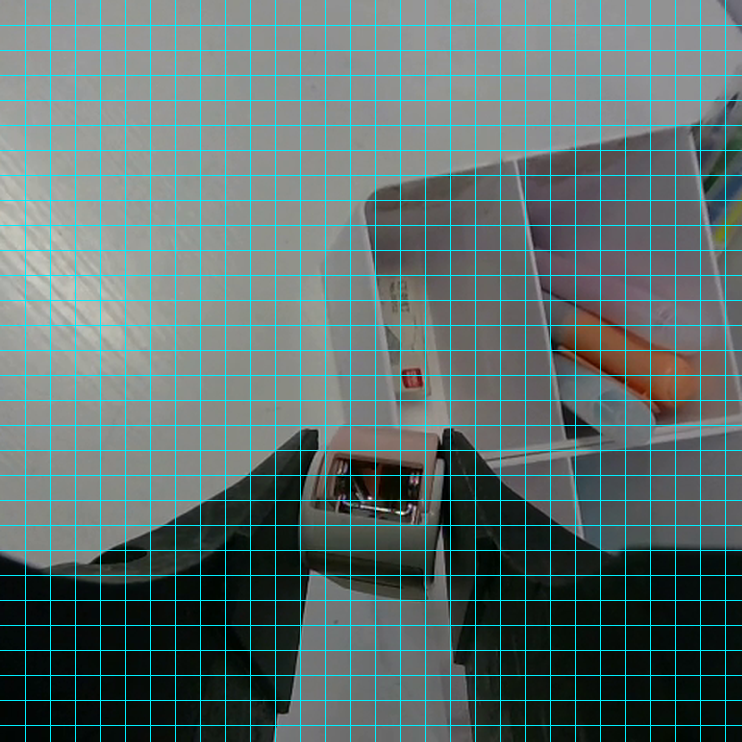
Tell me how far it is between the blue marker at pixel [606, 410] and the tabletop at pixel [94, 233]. Roughly 0.200 metres in a straight line.
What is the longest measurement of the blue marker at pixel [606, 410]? I make the blue marker at pixel [606, 410] about 0.034 metres.
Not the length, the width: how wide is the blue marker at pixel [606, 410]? It measures about 0.015 metres.
